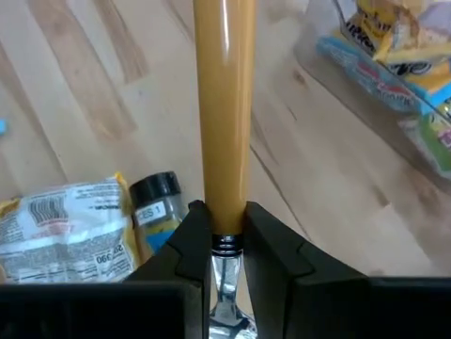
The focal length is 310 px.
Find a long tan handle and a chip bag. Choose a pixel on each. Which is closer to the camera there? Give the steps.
Long tan handle: pixel (225, 17), depth ~ 8.5 cm
Chip bag: pixel (66, 240), depth ~ 25.1 cm
Compare the depths: 8.5 < 25.1
Closer: long tan handle
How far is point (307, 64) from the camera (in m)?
0.32
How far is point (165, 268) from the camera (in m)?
0.06
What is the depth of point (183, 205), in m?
0.30
